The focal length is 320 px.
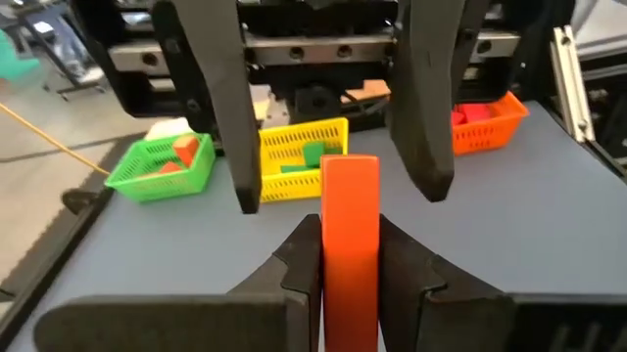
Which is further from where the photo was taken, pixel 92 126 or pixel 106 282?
pixel 92 126

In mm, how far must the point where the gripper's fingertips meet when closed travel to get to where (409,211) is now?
290

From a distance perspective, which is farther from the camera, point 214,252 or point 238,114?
point 214,252

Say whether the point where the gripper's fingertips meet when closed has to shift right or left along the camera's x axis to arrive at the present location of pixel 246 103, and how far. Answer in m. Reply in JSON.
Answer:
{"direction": "left", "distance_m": 0.032}

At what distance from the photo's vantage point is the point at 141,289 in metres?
0.393

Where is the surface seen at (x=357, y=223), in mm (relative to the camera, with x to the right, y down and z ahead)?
(11, 12, 85)

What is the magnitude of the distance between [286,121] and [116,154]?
2620 millimetres

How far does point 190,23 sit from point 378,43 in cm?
6.9

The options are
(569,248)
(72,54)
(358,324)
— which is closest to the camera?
(358,324)

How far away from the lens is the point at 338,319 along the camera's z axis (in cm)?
8.8

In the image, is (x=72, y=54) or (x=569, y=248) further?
(x=72, y=54)

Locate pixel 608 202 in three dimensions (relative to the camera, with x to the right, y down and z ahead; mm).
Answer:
(304, 24, 326)

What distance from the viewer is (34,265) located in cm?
182.4

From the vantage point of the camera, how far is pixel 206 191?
0.507 meters

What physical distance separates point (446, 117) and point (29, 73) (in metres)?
6.751

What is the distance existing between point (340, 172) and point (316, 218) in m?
0.025

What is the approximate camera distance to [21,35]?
176.31 inches

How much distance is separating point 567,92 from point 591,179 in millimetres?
130

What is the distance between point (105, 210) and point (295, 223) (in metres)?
0.356

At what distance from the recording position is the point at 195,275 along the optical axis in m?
0.390

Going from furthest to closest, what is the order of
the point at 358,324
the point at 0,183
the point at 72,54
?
the point at 72,54 → the point at 0,183 → the point at 358,324

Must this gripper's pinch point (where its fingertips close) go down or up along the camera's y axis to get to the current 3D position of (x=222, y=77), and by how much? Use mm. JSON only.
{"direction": "up", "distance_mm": 51}

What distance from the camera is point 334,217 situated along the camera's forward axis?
0.085m

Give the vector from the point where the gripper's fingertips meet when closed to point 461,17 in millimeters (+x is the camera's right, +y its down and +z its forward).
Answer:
(42, -77, 3)

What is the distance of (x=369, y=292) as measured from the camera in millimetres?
87

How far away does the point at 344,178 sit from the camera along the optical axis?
8.4 centimetres

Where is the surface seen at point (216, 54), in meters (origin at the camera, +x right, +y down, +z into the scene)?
(-0.032, -0.040, 0.101)
